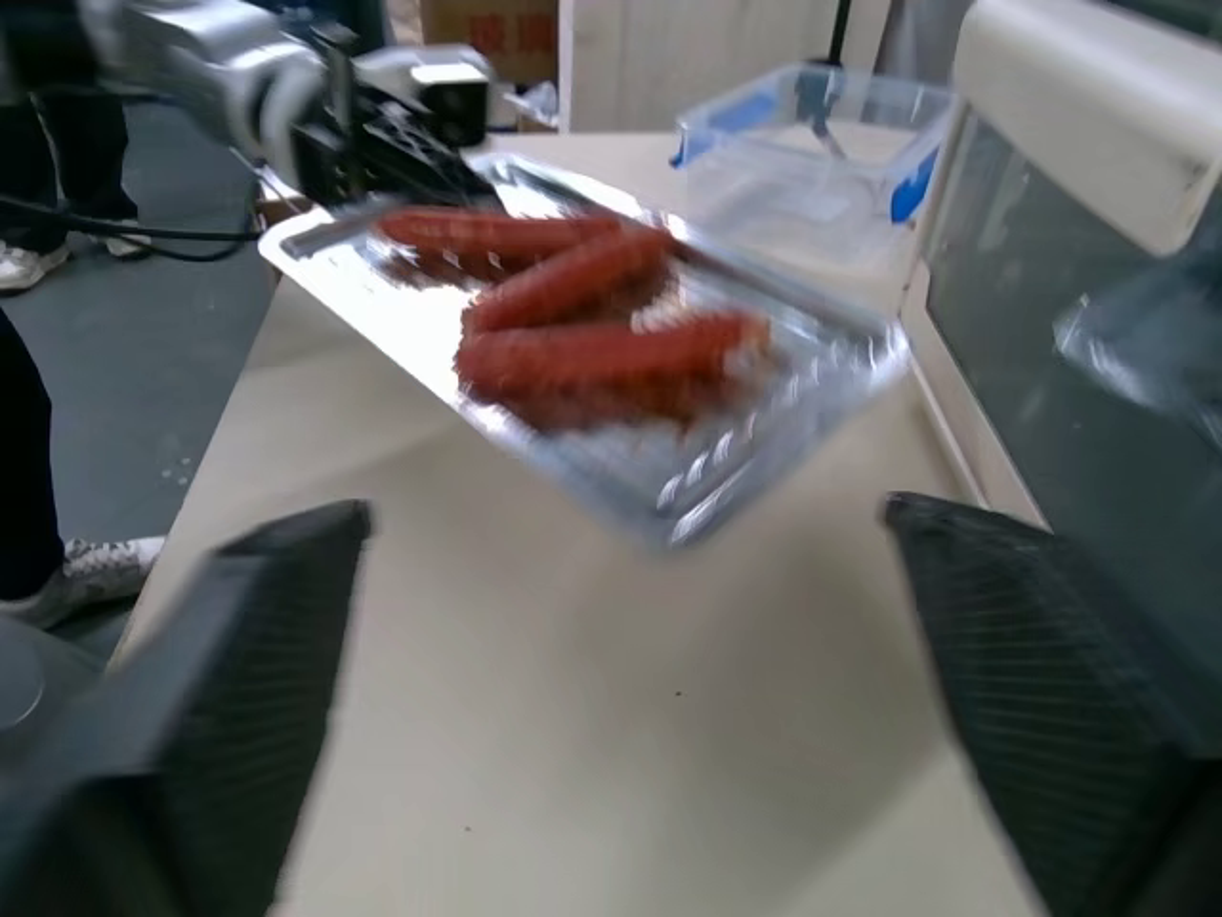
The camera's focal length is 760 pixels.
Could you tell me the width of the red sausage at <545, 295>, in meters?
0.023 meters

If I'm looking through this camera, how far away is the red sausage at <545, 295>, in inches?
10.9 inches

